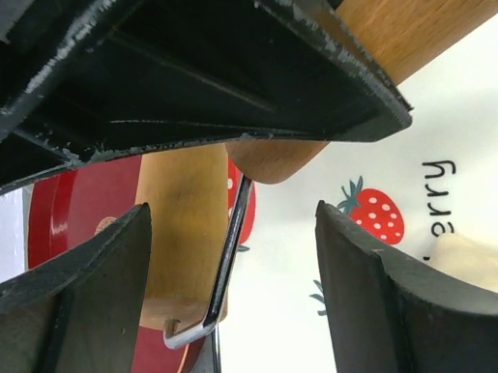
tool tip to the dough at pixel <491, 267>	0.117m
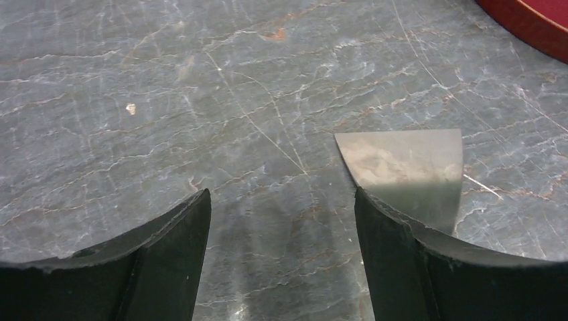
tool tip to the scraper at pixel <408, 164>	0.096m
